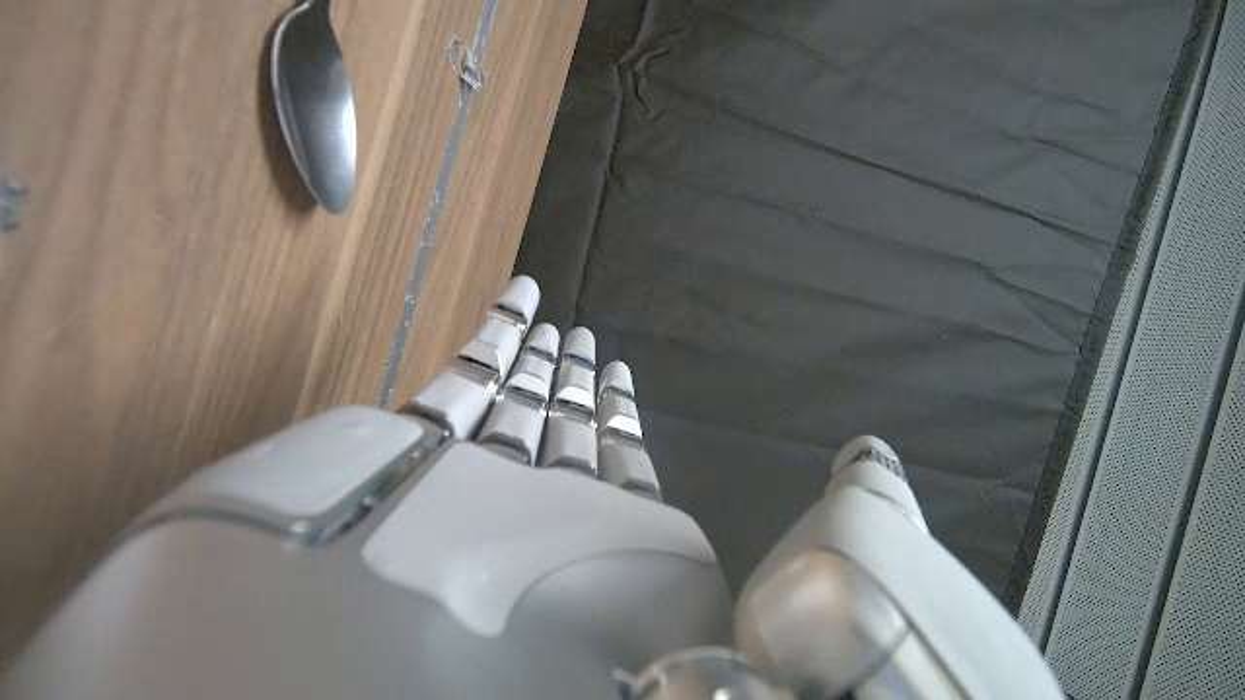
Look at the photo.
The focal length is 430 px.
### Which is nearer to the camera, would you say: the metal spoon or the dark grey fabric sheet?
The metal spoon

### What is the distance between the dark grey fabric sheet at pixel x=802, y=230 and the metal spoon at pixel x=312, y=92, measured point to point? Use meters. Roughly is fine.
0.56 m

